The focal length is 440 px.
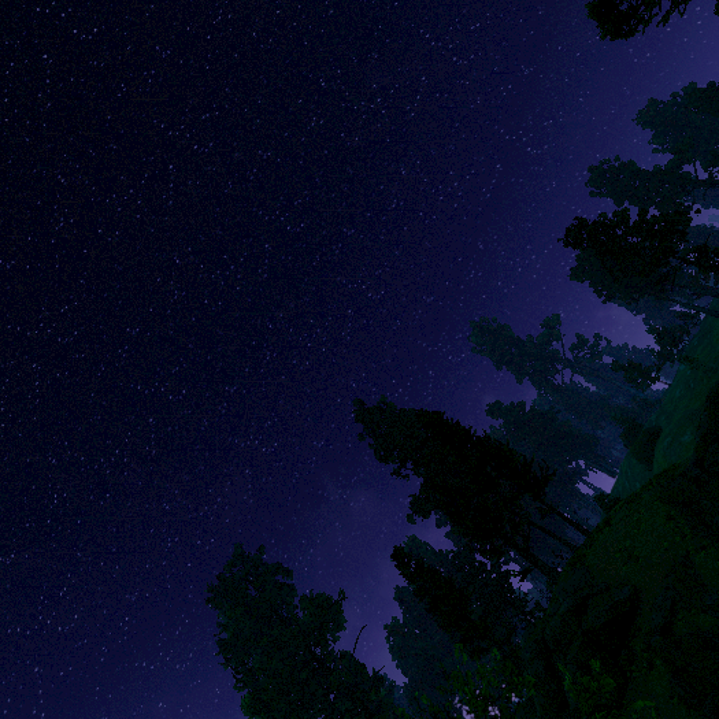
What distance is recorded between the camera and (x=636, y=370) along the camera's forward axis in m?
79.3

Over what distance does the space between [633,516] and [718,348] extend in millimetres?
51439

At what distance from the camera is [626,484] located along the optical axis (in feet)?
250

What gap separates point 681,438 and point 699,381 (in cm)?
1147

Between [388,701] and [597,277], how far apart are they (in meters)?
76.8

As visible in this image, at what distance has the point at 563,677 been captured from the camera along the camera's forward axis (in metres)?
24.3

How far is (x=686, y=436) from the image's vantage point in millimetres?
55690

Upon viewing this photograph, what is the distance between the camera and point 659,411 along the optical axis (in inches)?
2789

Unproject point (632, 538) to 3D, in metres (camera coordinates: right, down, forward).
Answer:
(14.90, 9.84, 23.55)

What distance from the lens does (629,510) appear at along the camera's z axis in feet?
83.1

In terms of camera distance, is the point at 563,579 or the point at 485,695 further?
the point at 563,579

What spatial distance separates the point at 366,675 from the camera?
60.6 m

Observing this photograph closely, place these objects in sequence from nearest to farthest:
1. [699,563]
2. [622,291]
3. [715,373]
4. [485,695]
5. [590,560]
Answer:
[485,695], [699,563], [590,560], [715,373], [622,291]

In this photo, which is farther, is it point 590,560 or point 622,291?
point 622,291

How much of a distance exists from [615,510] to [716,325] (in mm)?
57815

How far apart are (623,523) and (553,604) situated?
24.0ft

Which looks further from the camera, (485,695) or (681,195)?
(681,195)

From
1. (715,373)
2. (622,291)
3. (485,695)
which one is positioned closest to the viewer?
(485,695)

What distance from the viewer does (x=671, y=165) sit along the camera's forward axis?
265ft

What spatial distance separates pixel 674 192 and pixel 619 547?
8174 cm

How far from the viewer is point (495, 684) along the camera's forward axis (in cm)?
933

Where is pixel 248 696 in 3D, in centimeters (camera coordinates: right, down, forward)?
(-1583, 4848, 6109)

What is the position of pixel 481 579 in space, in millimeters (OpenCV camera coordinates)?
(19578, 35372, 68690)
